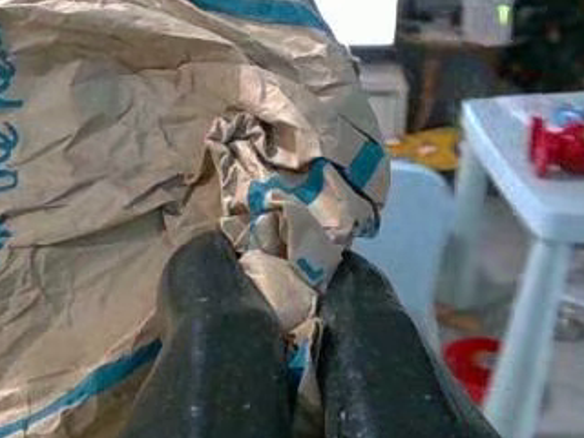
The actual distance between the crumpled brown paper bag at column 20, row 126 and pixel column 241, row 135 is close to 39 millimetres.
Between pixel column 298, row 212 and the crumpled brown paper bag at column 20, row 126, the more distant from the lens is the crumpled brown paper bag at column 20, row 126.
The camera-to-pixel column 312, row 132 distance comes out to 105 millimetres.
